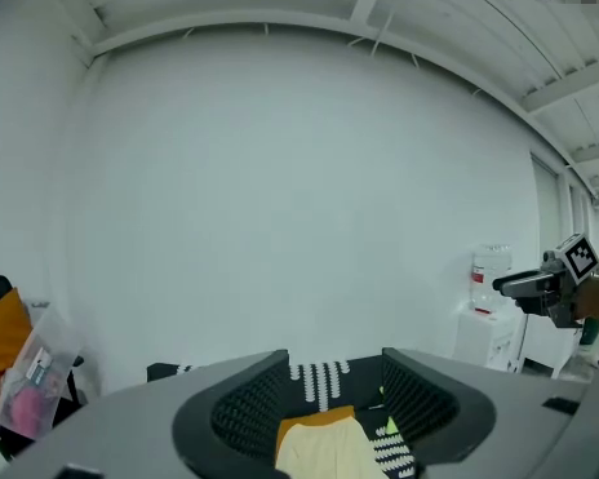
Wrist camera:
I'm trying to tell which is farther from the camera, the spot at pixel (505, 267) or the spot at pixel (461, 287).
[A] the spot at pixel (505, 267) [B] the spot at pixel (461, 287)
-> B
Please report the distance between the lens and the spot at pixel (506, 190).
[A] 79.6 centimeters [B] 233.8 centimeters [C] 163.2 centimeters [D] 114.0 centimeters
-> D
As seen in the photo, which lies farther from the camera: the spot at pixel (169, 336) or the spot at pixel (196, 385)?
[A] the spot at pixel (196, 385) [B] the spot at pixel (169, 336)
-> B
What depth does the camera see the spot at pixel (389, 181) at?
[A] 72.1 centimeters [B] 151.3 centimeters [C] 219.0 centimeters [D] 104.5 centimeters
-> D
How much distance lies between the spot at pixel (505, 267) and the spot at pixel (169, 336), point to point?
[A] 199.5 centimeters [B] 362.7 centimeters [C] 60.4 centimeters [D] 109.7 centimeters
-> A
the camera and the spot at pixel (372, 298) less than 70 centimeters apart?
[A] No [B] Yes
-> A
